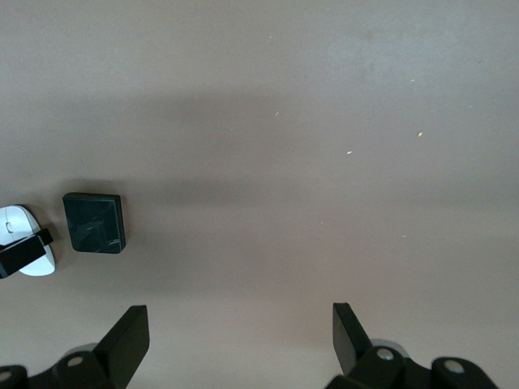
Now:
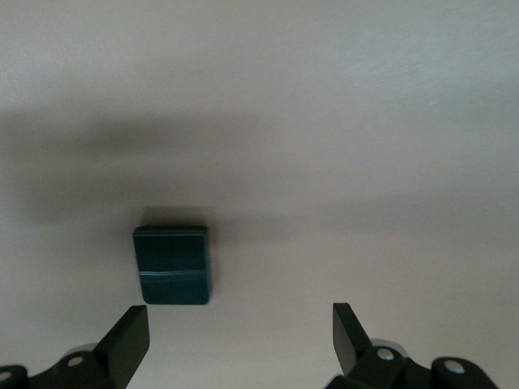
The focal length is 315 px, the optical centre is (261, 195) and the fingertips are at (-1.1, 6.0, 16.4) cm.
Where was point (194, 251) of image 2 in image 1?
[108, 213]
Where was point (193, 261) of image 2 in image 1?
[108, 220]
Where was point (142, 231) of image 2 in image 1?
[70, 195]
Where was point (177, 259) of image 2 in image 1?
[96, 218]
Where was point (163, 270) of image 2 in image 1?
[87, 226]
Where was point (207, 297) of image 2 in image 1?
[119, 248]
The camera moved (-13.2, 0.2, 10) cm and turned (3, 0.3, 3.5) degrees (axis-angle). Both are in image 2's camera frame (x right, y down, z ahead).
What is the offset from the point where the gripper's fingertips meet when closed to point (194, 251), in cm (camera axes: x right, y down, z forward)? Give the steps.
In image 1: (108, 213)
Lens distortion: small
With the camera's turn undone = (108, 213) rotated by (-3, -0.3, -3.5) degrees = (107, 239)
Parallax in x = 107 − 194 = -87 px
Pixels from centre = 107 − 261 = -154 px
Depth = (focal length × move right − pixels from centre × move ahead) ÷ parallax = (315 × (-13.2) − (-154) × 10) ÷ (-87) = (-4158 − (-1540)) ÷ (-87) = -2618 ÷ (-87) = 30.1 cm
Right of the camera = (x − centre x) × depth ÷ focal length = (194 − 261) × 30.1 ÷ 315 = -6.4 cm
Down from the camera = (y − centre y) × depth ÷ focal length = (251 − 195) × 30.1 ÷ 315 = 5.4 cm
Offset = (right, down, depth) − fingertips = (-6.4, 5.4, 30.1) − (-1.1, 6.0, 16.4) = (-5.3, -0.6, 13.7) cm
Is that point where the fingertips would close? no
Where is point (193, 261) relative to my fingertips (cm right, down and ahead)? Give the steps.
In image 1: (108, 220)
Lens distortion: small
With the camera's turn undone = (108, 220) rotated by (-3, -0.3, -3.5) degrees = (107, 246)
Parallax in x = 107 − 193 = -86 px
Pixels from centre = 107 − 261 = -154 px
Depth = (focal length × move right − pixels from centre × move ahead) ÷ parallax = (315 × (-13.2) − (-154) × 10) ÷ (-86) = (-4158 − (-1540)) ÷ (-86) = -2618 ÷ (-86) = 30.4 cm
Right of the camera = (x − centre x) × depth ÷ focal length = (193 − 261) × 30.4 ÷ 315 = -6.6 cm
Down from the camera = (y − centre y) × depth ÷ focal length = (261 − 195) × 30.4 ÷ 315 = 6.4 cm
Offset = (right, down, depth) − fingertips = (-6.6, 6.4, 30.4) − (-1.1, 6.0, 16.4) = (-5.5, 0.4, 14.0) cm
Is that point where the fingertips would close? no
